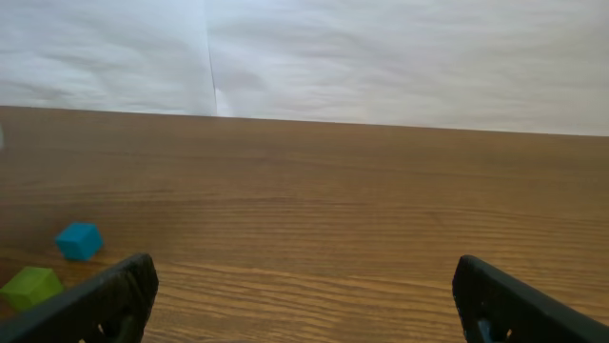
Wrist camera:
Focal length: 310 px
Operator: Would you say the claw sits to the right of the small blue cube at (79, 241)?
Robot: yep
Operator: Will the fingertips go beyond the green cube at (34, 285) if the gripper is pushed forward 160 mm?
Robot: yep
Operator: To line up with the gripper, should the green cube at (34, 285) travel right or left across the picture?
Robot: right
